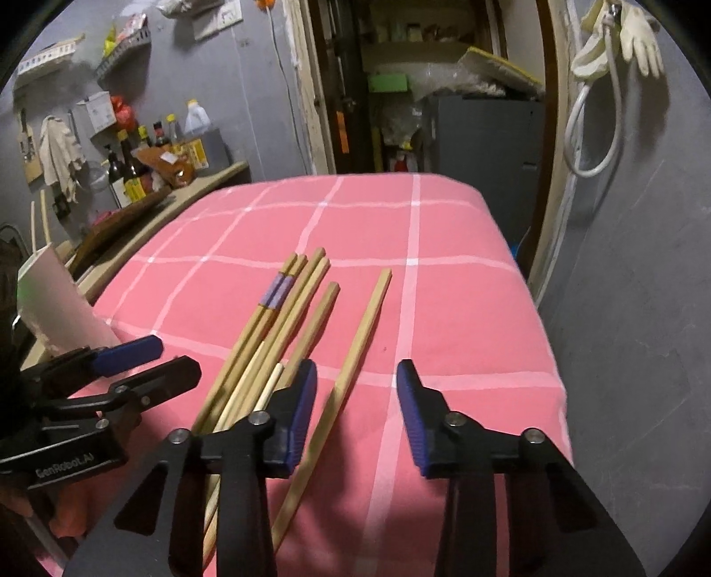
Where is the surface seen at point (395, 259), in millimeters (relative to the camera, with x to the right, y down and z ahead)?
(35, -30, 224)

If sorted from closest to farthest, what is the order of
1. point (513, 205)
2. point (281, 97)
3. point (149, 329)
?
1. point (149, 329)
2. point (281, 97)
3. point (513, 205)

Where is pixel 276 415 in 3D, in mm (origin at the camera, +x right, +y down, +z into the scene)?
(-26, 40, 83)

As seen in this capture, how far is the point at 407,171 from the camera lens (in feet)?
5.034

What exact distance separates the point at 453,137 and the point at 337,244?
91.3 cm

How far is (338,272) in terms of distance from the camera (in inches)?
8.83

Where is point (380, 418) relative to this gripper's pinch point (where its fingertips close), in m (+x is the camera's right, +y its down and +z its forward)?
(0.014, 0.028, 0.006)

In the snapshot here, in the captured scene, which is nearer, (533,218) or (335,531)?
(335,531)

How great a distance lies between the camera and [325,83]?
2.017ft

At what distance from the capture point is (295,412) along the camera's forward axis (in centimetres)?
8.5

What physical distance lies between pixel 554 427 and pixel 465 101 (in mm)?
1072

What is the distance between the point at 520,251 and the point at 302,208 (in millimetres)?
999

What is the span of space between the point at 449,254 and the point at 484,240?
0.045 m

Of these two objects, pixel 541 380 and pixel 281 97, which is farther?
pixel 281 97

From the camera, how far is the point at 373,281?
8.27 inches

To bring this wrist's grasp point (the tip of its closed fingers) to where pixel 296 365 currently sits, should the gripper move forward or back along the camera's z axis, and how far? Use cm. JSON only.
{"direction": "forward", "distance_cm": 3.2}

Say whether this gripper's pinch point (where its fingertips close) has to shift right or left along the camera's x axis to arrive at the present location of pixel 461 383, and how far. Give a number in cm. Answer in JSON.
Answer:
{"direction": "right", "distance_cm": 6.1}

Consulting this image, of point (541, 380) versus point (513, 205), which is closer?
point (541, 380)

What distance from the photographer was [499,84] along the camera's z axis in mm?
732

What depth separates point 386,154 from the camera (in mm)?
1701

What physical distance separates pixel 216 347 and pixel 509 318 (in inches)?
8.34

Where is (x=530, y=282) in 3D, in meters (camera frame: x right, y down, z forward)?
(0.648, -0.053, 0.845)

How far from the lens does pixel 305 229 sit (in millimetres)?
280

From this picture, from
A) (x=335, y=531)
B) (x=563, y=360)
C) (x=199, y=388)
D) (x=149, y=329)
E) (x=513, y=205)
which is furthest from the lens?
(x=513, y=205)

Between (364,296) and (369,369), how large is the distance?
6.0 cm

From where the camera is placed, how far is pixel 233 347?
17.8cm

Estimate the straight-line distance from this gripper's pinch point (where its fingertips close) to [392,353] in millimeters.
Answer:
42
